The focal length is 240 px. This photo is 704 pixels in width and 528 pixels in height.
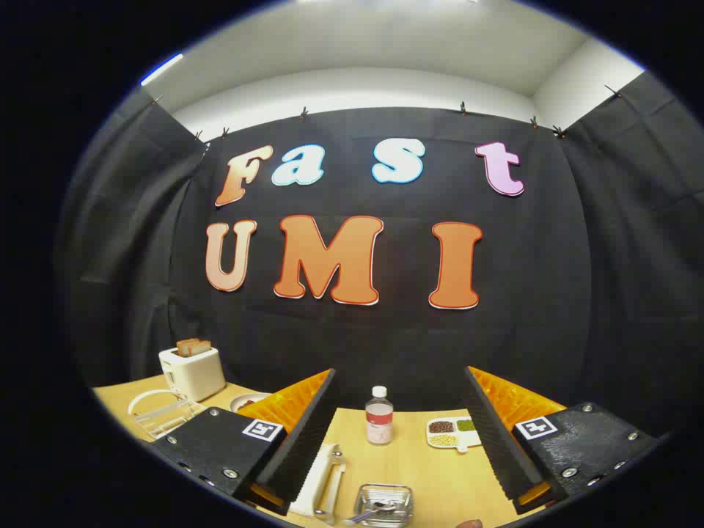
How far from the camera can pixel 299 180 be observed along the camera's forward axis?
0.823 metres

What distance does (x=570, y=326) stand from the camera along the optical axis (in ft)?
1.628

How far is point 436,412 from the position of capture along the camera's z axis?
503 mm

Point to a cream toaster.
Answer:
[191, 370]

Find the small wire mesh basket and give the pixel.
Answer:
(383, 505)

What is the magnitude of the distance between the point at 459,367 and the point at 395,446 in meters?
0.351

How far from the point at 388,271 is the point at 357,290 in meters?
0.111

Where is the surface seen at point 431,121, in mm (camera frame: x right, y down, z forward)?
(281, -668, 768)

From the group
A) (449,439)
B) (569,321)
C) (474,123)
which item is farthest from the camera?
(474,123)

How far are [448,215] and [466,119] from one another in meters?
0.549

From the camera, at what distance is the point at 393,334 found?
662mm

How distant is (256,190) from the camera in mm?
854

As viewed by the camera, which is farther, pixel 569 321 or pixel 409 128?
pixel 409 128

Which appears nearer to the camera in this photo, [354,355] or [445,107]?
[354,355]

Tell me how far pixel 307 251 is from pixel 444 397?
68.0 cm

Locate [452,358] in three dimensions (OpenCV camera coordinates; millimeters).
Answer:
(288, 325, 613)

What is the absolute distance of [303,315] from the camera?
2.384 feet

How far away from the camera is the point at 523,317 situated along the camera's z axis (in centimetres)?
58.5

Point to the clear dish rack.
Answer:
(162,413)

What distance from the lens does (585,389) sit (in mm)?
371
